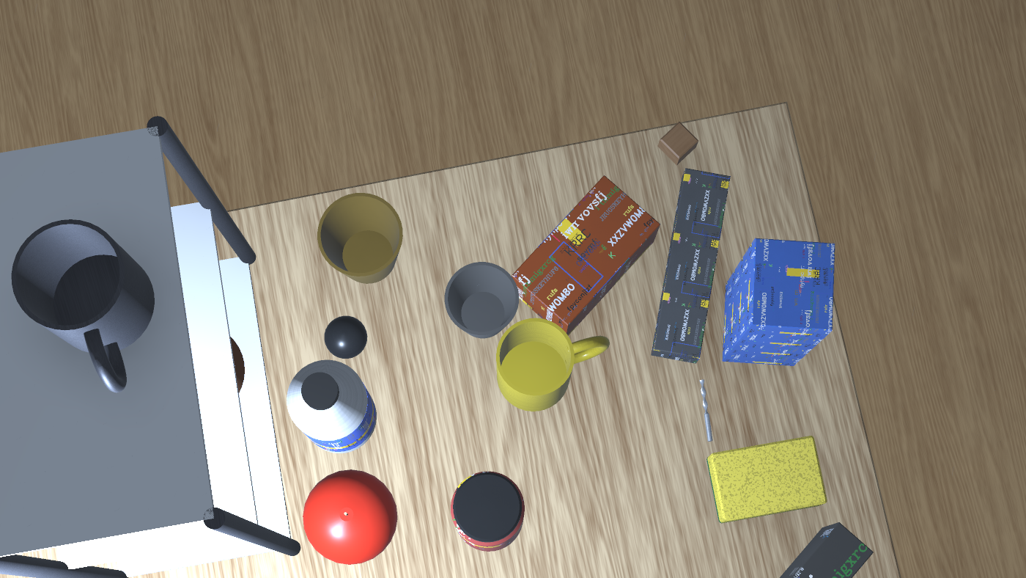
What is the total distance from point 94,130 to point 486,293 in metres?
0.98

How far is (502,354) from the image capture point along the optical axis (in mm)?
1603

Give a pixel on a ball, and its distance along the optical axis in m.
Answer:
(345, 337), 1.615 m

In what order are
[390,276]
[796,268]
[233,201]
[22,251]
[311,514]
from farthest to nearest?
1. [233,201]
2. [390,276]
3. [311,514]
4. [796,268]
5. [22,251]

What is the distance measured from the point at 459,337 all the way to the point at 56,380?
523mm

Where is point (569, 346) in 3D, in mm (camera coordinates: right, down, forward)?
(49, 50, 1539)

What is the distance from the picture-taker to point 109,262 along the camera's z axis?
3.976 ft

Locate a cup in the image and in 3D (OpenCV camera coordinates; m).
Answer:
(481,299), at (-0.029, 0.010, 1.658)

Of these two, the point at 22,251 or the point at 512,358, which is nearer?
the point at 22,251

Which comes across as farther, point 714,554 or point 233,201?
point 233,201

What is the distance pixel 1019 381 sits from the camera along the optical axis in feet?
7.80

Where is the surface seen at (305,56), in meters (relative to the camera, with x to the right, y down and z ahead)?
(-0.286, -0.321, 2.459)

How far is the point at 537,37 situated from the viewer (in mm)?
2465

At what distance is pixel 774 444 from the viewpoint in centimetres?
160.2

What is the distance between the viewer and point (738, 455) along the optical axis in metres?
1.60

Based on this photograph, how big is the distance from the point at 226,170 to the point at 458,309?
0.88m

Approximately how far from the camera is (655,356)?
1.65 metres

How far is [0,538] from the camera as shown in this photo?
118.1cm

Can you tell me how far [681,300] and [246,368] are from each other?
1.329 ft
